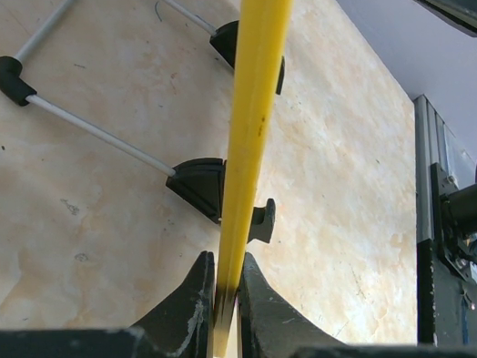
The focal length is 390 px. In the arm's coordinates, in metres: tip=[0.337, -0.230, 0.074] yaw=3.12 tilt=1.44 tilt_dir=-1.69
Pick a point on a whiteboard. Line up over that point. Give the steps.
Whiteboard: pixel (255, 103)
Going straight down, the gripper lands at: (145, 308)
Gap right in the image ≈ -0.050 m (measured parallel to the ground, though from here the point appears right of the landing spot)
Gap up in the image ≈ -0.012 m (measured parallel to the ground, though from here the point appears above the landing spot)
Image right, in the arm's axes = (cos(yaw), sin(yaw)) = (cos(3.12), sin(3.12)) = (-1.000, 0.022)
Image up, in the arm's axes = (-sin(yaw), cos(yaw)) = (-0.022, -1.000)
Move = gap right × image right + gap up × image up = -0.050 × (-1.000, 0.022) + (-0.012) × (-0.022, -1.000) = (0.050, 0.011) m
Goal = tip + move = (0.337, -0.230) + (0.050, 0.011) = (0.387, -0.219) m
Distance to move = √(0.050² + 0.011²) = 0.051 m
Lined up before moving (within 0.02 m)? 0.051 ≥ 0.02, so no
